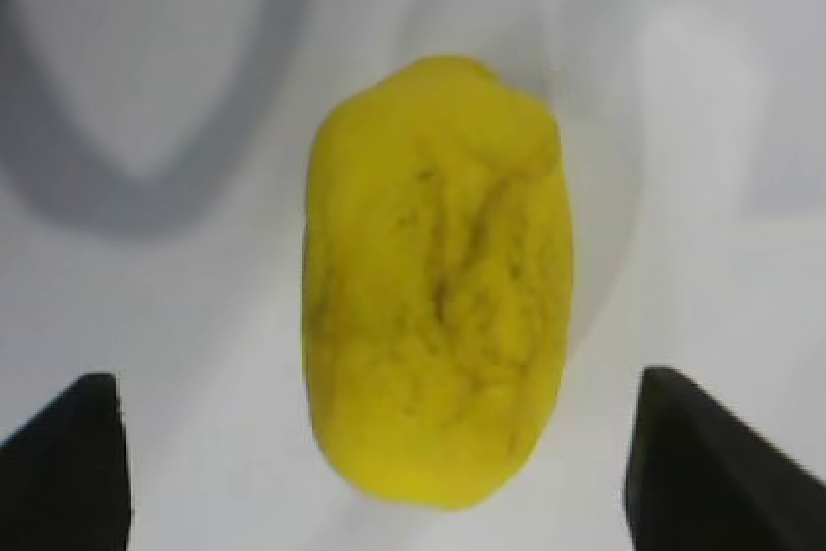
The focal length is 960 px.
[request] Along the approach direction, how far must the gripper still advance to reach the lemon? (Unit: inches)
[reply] 0.8 inches ahead.
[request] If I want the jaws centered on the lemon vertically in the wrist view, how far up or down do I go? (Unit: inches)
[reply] Move 0.4 inches up.
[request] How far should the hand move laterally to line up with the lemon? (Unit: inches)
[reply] Probably 0.4 inches to the right.
